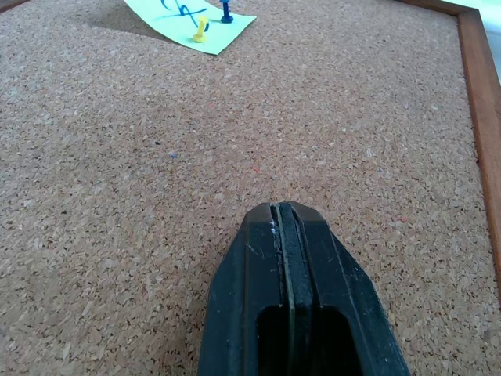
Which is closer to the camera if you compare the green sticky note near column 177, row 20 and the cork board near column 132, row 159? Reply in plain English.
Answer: The cork board, I think.
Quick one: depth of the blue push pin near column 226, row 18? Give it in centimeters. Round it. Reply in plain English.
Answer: Roughly 19 cm.
